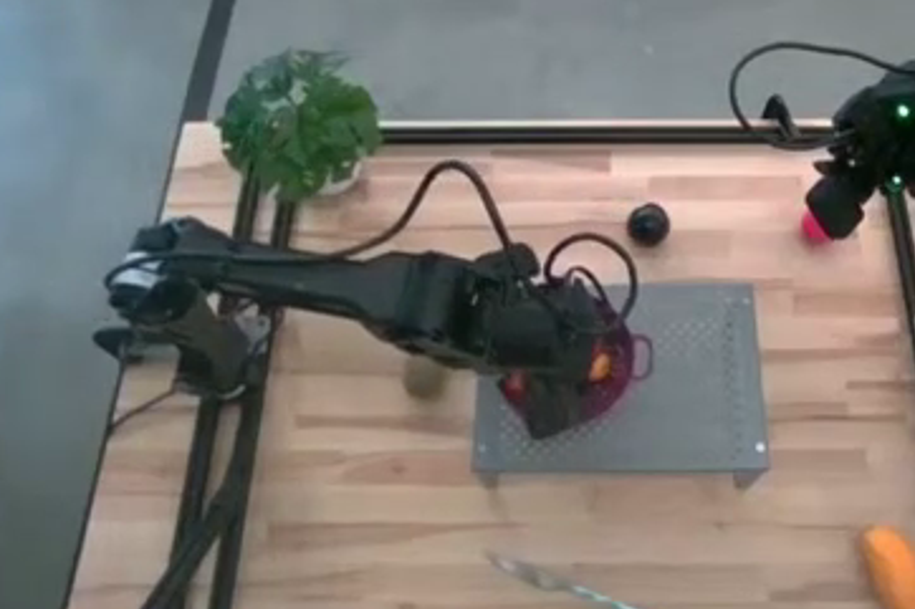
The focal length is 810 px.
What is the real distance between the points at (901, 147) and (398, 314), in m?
0.52
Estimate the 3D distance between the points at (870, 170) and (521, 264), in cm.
37.4
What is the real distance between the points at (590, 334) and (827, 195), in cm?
32.3
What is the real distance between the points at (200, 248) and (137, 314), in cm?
9.1
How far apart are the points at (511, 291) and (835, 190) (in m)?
0.34
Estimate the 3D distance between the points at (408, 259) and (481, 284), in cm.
6.3
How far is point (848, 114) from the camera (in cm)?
79.9
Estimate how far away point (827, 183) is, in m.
0.83
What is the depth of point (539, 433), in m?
0.73
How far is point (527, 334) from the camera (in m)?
0.62
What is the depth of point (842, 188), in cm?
82.4
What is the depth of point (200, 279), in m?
0.61
